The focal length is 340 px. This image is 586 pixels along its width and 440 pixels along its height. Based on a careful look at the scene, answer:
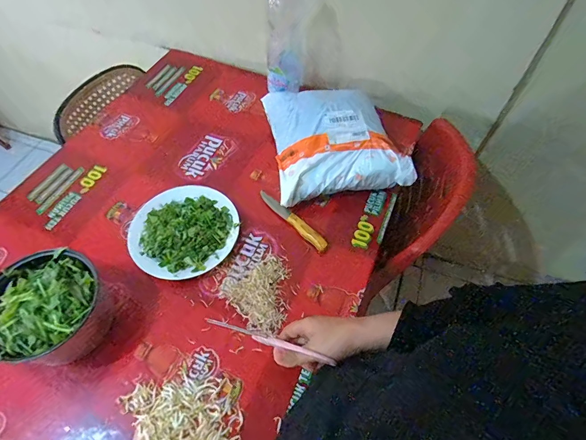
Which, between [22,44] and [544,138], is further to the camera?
[22,44]

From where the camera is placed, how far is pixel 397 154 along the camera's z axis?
2.360 ft

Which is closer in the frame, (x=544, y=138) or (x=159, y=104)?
(x=544, y=138)

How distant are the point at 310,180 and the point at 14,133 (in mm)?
1848

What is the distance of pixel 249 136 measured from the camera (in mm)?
864

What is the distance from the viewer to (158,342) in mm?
605

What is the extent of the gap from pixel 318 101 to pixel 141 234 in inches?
18.73

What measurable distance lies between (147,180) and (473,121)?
0.853 metres

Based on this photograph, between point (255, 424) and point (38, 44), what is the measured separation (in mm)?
1525

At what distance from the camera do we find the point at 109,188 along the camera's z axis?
2.575 feet

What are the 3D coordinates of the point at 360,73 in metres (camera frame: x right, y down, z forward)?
(0.190, -0.413, 0.966)

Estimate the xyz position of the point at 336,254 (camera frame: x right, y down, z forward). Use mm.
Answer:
(90, 73, 712)

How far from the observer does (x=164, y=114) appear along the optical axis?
92.3 cm

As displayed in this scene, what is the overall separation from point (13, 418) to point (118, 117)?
0.692m

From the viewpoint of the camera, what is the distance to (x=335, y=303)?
2.131 feet

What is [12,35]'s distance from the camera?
4.222 ft

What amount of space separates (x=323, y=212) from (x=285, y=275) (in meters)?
0.169

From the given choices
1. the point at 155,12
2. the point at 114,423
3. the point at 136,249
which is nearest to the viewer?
the point at 114,423

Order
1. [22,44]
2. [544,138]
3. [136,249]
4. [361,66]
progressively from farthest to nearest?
1. [22,44]
2. [361,66]
3. [544,138]
4. [136,249]

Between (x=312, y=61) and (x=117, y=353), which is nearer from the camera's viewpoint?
(x=117, y=353)

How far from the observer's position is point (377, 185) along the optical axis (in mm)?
739

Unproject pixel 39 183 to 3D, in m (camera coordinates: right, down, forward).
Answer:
(-0.577, -0.083, 0.782)

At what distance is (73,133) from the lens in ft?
2.902
